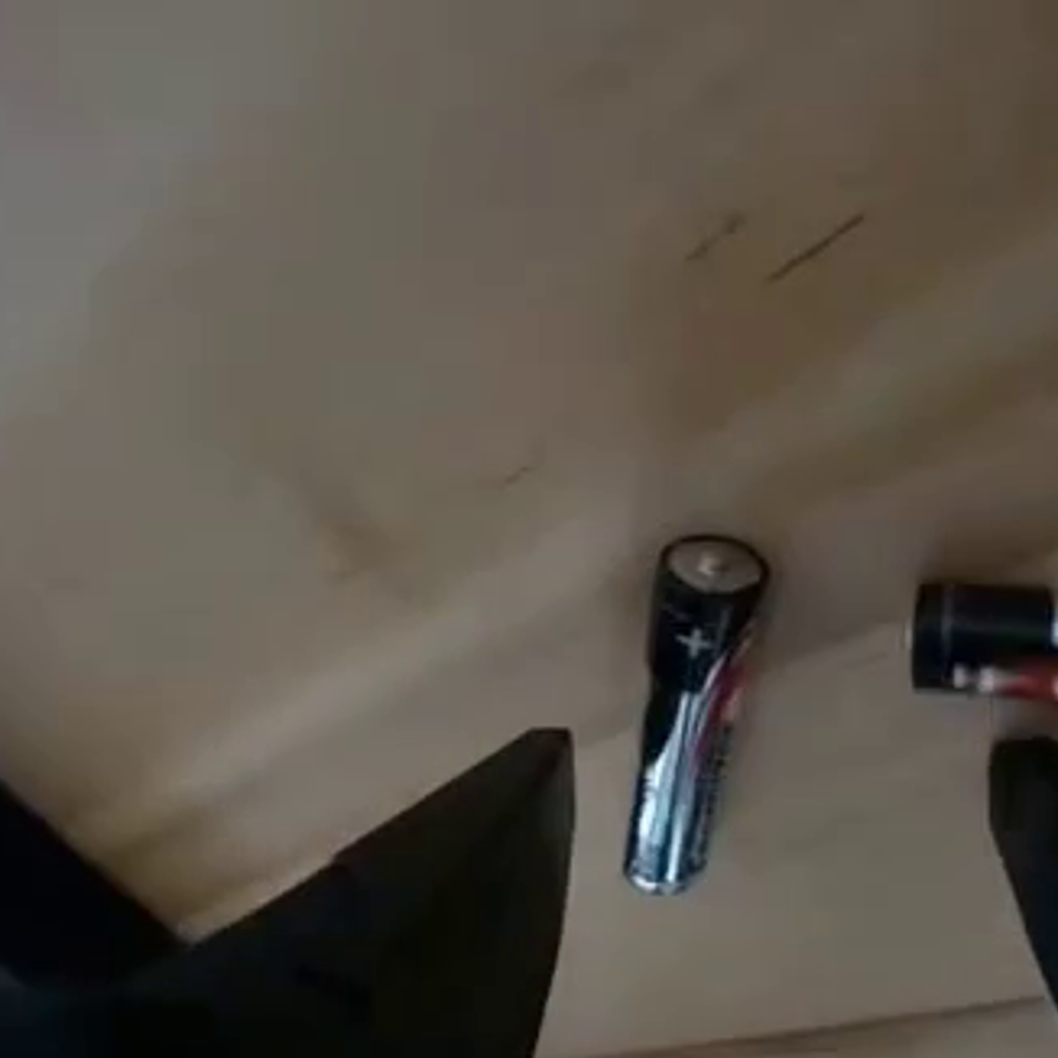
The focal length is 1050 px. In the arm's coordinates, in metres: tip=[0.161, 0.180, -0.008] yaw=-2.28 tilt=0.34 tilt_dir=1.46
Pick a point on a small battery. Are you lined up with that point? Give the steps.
Small battery: pixel (715, 569)
Going straight down, the gripper lands at: (792, 757)
Error right in the image ≈ -0.007 m
Error up in the image ≈ 0.025 m
Image right, in the arm's axes = (cos(yaw), sin(yaw)) = (cos(-2.28), sin(-2.28)) = (-0.651, -0.759)
Image up, in the arm's axes = (-sin(yaw), cos(yaw)) = (0.759, -0.651)
Move = error right × image right + error up × image up = -0.007 × (-0.651, -0.759) + 0.025 × (0.759, -0.651) = (0.024, -0.011) m
Goal = tip + move = (0.161, 0.180) + (0.024, -0.011) = (0.185, 0.169) m
Length of the move = √(0.024² + (-0.011)²) = 0.026 m
Lined up (within 0.02 m)? 0.026 ≥ 0.02, so no
